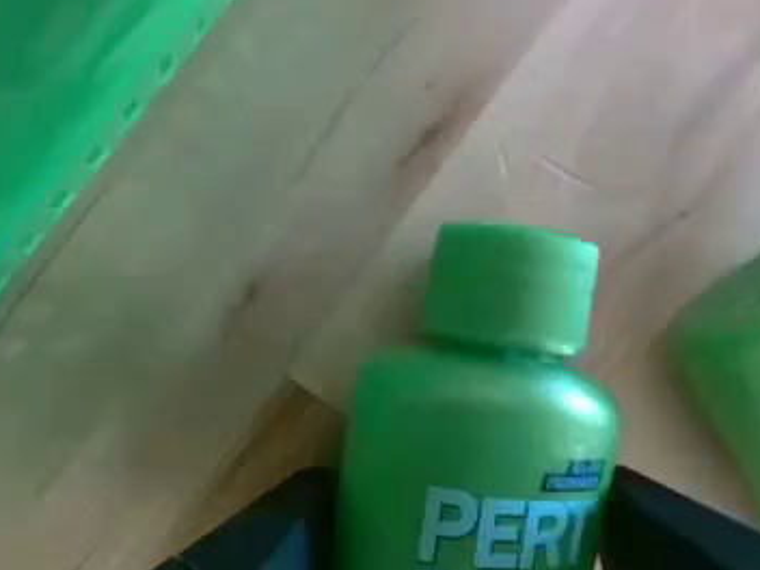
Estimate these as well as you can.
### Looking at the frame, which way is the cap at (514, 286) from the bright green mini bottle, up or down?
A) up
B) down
A)

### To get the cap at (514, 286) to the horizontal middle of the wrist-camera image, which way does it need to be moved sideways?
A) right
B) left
B)

